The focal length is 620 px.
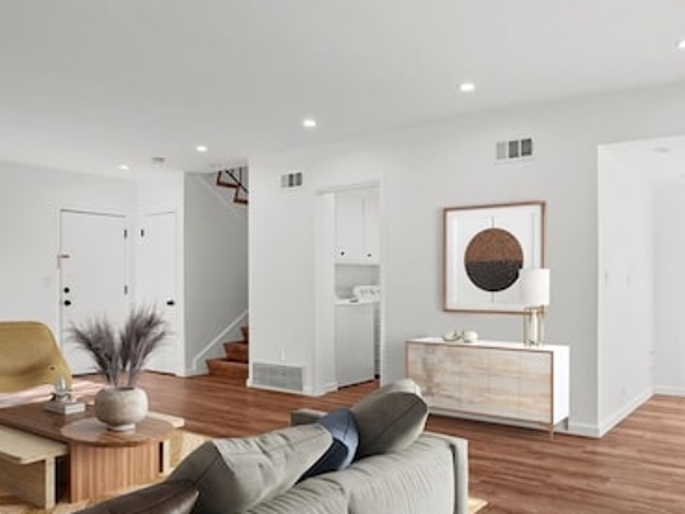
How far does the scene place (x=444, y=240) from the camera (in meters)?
5.47

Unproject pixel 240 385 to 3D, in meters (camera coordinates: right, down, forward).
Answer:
(-1.18, 1.53, 7.42)

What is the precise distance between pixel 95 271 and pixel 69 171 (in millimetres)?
1307

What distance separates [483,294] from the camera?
5278 millimetres

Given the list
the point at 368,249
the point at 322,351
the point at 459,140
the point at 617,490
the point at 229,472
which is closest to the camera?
the point at 229,472

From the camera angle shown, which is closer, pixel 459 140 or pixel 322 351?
pixel 459 140

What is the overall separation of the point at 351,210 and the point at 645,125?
3923mm

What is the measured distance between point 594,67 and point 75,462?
401 cm

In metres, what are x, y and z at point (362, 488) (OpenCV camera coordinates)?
(0.07, 0.72, 1.88)

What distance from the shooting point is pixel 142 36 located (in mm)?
3841

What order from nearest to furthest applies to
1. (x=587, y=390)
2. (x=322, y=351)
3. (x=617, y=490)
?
(x=617, y=490), (x=587, y=390), (x=322, y=351)

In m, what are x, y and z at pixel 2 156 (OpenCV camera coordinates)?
(-3.78, -1.11, 7.45)

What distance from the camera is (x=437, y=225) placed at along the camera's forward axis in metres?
5.57

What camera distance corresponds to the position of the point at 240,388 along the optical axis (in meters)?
7.16

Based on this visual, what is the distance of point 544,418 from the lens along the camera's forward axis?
4470 mm

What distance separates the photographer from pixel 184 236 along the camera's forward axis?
8293mm

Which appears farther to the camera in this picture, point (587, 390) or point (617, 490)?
point (587, 390)

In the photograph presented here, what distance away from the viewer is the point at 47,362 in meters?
5.89

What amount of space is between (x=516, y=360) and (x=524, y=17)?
8.18ft

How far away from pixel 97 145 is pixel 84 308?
8.31 feet

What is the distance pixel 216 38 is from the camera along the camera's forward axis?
12.6 feet

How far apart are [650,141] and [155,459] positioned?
160 inches

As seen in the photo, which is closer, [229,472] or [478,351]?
[229,472]
